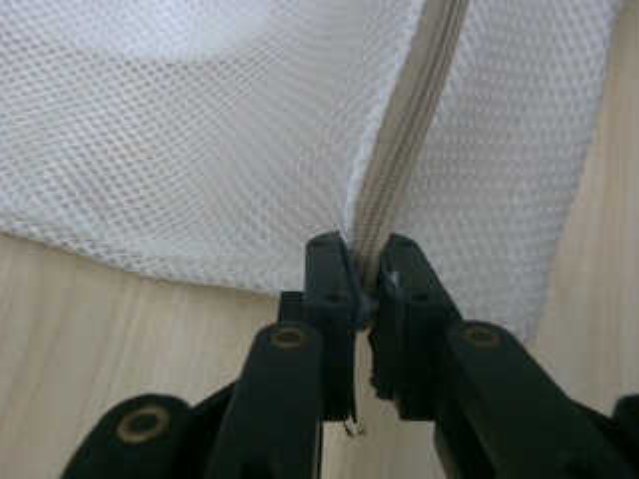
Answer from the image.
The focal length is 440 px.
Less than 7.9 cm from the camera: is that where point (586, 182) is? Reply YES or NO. NO
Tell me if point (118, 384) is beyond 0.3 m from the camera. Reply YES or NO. NO
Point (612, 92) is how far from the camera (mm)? 195 mm, roughly.
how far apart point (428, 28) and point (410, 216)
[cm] roughly 4.5 cm
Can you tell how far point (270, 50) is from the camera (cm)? Its depth is about 18.9 cm.
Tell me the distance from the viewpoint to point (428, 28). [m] It's about 0.092 m away.
